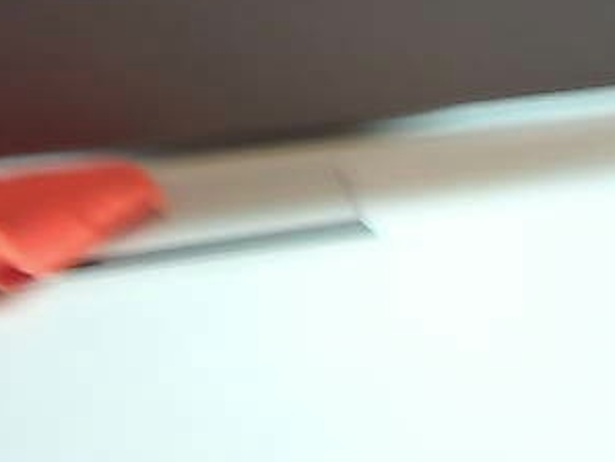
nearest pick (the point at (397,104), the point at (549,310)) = The point at (549,310)
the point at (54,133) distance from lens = 72.5 cm
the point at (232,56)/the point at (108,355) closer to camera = The point at (108,355)
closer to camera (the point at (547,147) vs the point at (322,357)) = The point at (322,357)
